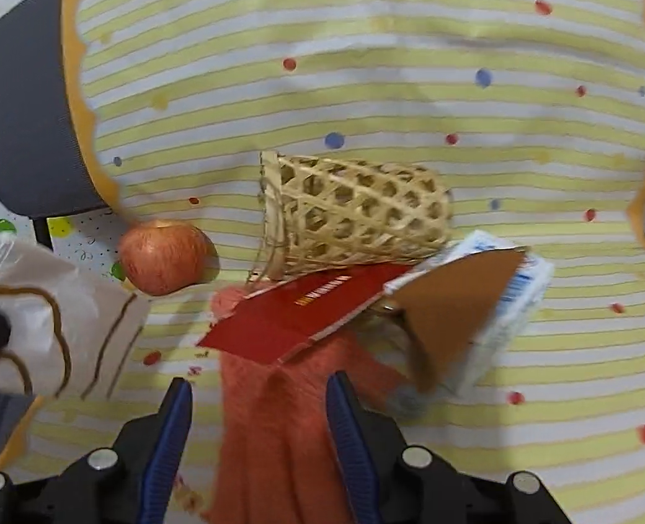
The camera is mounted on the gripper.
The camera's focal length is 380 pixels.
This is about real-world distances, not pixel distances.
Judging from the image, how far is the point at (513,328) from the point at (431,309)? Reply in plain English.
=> The distance separating the point at (513,328) and the point at (431,309) is roughly 0.064 m.
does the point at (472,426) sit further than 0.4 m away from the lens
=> no
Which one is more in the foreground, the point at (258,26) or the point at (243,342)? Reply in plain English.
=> Measured from the camera, the closer of the point at (258,26) and the point at (243,342) is the point at (243,342).
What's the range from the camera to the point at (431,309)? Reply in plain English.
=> The point at (431,309) sits 0.169 m from the camera.
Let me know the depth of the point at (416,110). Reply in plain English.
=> The camera is separated from the point at (416,110) by 0.273 m.
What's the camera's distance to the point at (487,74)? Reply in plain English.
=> Looking through the camera, the point at (487,74) is about 0.256 m away.
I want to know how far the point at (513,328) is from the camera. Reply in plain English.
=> From the lens, the point at (513,328) is about 0.193 m away.
